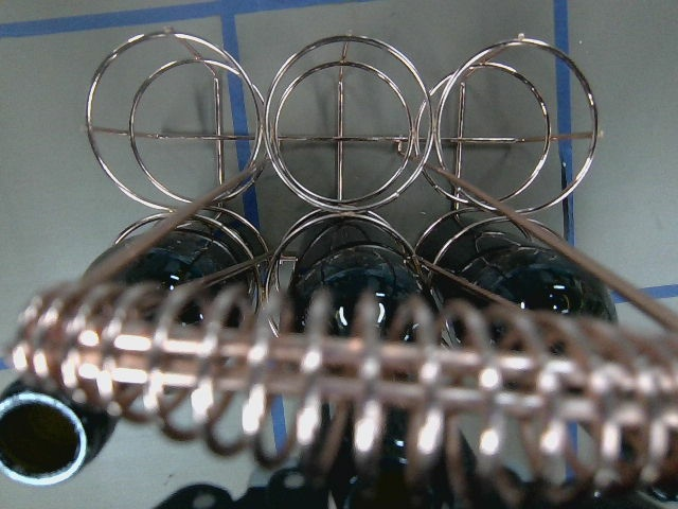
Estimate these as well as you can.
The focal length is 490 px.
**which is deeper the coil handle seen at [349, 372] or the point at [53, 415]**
The point at [53, 415]

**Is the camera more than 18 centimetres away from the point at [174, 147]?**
Yes

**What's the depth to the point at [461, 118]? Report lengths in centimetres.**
About 35.2 centimetres

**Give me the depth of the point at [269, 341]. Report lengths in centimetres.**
About 12.0 centimetres

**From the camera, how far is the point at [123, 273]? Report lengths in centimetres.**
About 23.1 centimetres

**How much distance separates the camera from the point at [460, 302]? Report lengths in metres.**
About 0.264 metres

